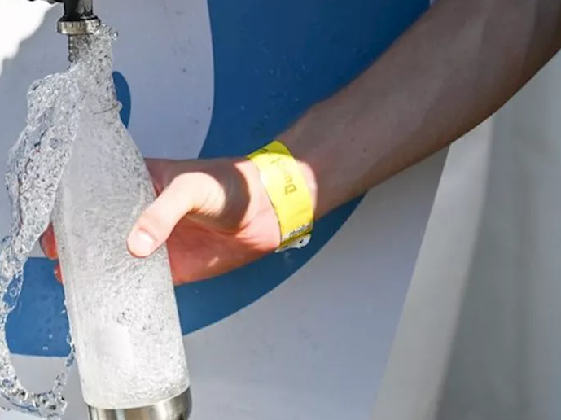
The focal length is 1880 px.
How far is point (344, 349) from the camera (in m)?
1.307
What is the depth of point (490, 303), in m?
1.580
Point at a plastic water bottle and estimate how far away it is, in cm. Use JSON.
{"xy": [112, 274], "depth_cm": 119.5}
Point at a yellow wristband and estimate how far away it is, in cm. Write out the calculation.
Pixel: (287, 193)
Edge pixels: (269, 143), (303, 245)
Size in the image = √((303 − 269)² + (245 − 143)²) = 108 px
Actual size ≈ 7.1 cm
Depth = focal length × actual size / size in the image = 1880 × 7.1 / 108 = 123.6 cm
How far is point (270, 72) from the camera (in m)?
1.310
